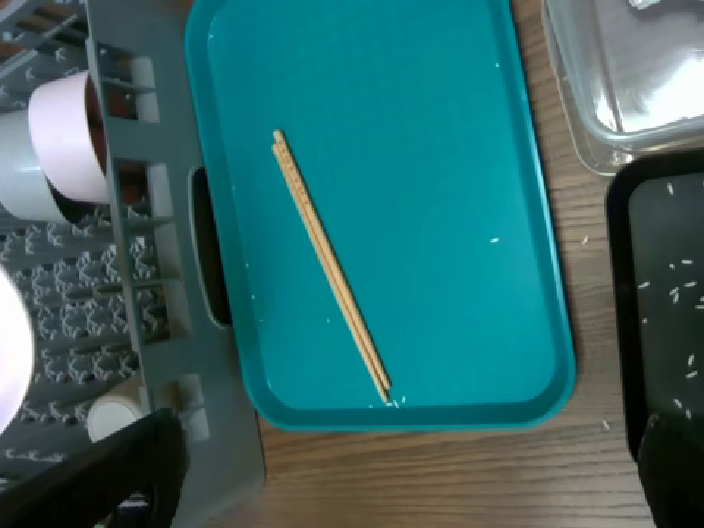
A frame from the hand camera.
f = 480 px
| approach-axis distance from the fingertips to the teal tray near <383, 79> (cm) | 32.0 |
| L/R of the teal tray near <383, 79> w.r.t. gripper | left |
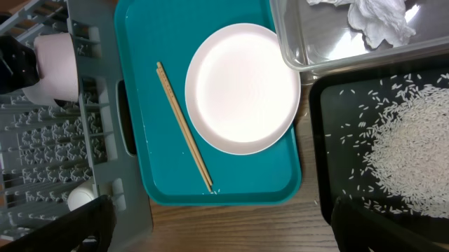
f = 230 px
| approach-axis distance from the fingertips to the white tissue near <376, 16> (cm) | 18.1 |
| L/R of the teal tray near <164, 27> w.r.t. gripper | left |
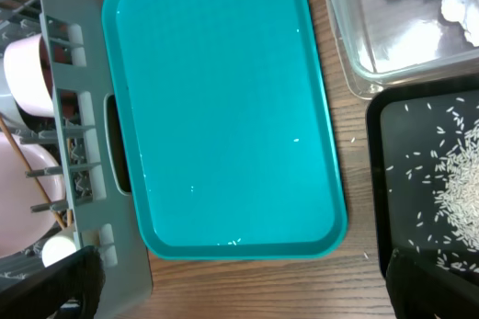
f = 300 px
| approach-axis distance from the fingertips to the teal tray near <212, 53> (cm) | 32.3 |
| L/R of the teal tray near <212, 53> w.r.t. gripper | left |
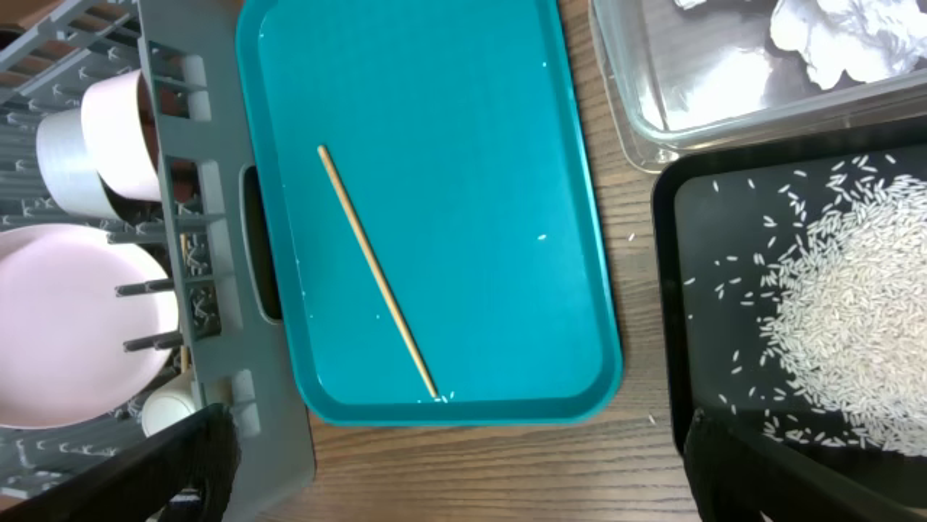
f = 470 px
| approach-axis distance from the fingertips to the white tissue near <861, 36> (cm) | 19.7 |
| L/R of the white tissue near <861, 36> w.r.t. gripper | right |
